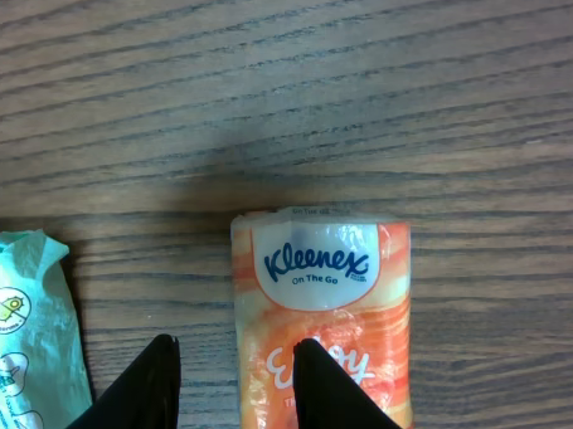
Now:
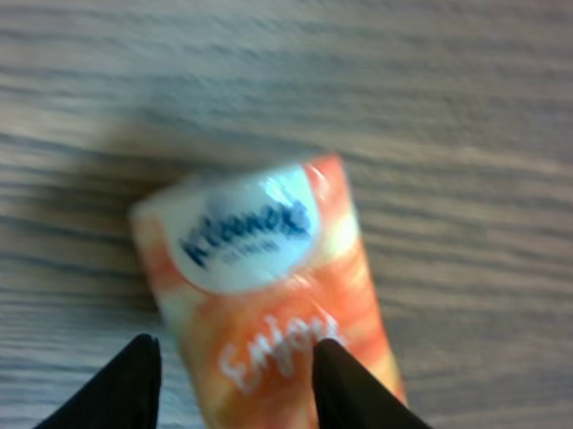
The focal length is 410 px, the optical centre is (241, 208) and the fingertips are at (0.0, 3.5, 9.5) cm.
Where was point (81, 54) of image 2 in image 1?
[183, 140]
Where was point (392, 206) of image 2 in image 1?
[468, 211]
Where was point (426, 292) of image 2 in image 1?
[516, 283]
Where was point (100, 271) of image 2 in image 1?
[224, 303]
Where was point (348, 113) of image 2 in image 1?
[409, 137]
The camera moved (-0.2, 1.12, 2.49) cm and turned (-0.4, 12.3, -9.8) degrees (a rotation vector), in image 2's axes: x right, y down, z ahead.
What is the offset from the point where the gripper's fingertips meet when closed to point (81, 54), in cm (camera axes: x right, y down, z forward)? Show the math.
Same point in image 1: (183, 140)
Lens distortion: small
With the camera's turn undone = (183, 140) rotated by (0.4, -12.3, 9.8) degrees = (103, 116)
Parallax in y = 116 - 54 = 62 px
Pixels from centre = 116 - 208 = -92 px
Depth = (focal length * move down - pixels from centre * move ahead) / parallax = (410 * 1.12 - (-92) * 2.49) / 62 = (459.2 - (-229.08)) / 62 = 688.28 / 62 = 11.1 cm
Right of the camera = (x - centre x) * depth / focal length = (81 - 241) * 11.1 / 410 = -4.3 cm
Down from the camera = (y - centre y) * depth / focal length = (54 - 208) * 11.1 / 410 = -4.2 cm
From the fingertips = (right, down, depth) - fingertips = (-4.3, -4.2, 11.1) - (0.0, 3.5, 9.5) = (-4.3, -7.7, 1.6) cm
If I closed now, would that point be between the fingertips? no
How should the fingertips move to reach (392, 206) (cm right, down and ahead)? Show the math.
Same point in image 1: (468, 211)
Lens distortion: small
With the camera's turn undone = (468, 211) rotated by (0.4, -12.3, 9.8) degrees = (361, 236)
Parallax in x = 361 - 392 = -31 px
Pixels from centre = 361 - 241 = 120 px
Depth = (focal length * move right - pixels from centre * move ahead) / parallax = (410 * (-0.2) - 120 * 2.49) / (-31) = (-82 - 298.8) / (-31) = -380.8 / (-31) = 12.3 cm
Right of the camera = (x - centre x) * depth / focal length = (392 - 241) * 12.3 / 410 = 4.5 cm
Down from the camera = (y - centre y) * depth / focal length = (206 - 208) * 12.3 / 410 = -0.1 cm
From the fingertips = (right, down, depth) - fingertips = (4.5, -0.1, 12.3) - (0.0, 3.5, 9.5) = (4.5, -3.6, 2.8) cm
If I closed now, would that point be between the fingertips? no
